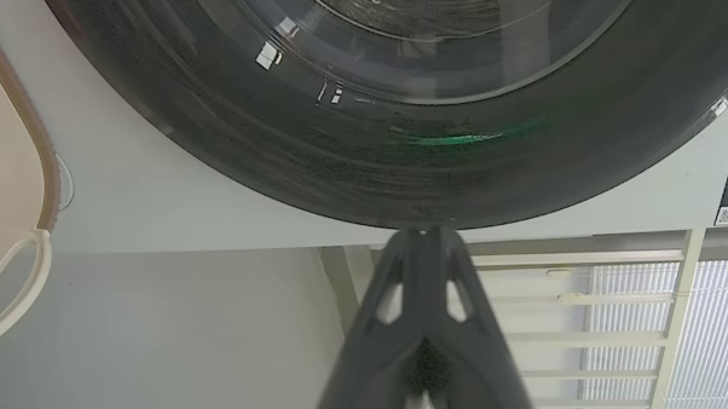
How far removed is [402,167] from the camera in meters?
0.423

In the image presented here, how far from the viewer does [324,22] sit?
1.369 ft

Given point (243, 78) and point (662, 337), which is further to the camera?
point (662, 337)

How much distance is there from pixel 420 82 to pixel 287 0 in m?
0.110

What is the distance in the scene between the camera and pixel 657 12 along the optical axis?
0.336m

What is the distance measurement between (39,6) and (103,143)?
117 mm

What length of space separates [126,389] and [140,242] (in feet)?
1.111

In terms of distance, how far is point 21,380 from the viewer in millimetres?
638

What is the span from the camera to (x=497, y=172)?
16.22 inches

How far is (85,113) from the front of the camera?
472mm

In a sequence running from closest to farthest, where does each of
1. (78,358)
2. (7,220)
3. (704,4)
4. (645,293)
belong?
(704,4), (7,220), (78,358), (645,293)

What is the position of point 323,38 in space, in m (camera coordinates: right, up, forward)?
(-0.028, 0.120, 0.421)

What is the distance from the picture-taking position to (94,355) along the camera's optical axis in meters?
0.753

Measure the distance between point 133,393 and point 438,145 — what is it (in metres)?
0.617

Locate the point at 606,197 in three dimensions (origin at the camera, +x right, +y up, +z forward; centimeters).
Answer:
(19.5, 0.4, 45.9)

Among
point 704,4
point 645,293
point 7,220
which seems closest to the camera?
point 704,4

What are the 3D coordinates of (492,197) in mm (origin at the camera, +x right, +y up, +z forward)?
(94, 4, 422)

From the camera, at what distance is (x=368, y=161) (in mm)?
424

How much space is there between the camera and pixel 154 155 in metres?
0.492

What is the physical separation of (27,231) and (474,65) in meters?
0.358

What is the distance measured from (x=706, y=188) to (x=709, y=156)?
0.031m

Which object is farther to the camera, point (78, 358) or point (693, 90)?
point (78, 358)

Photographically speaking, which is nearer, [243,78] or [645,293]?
[243,78]
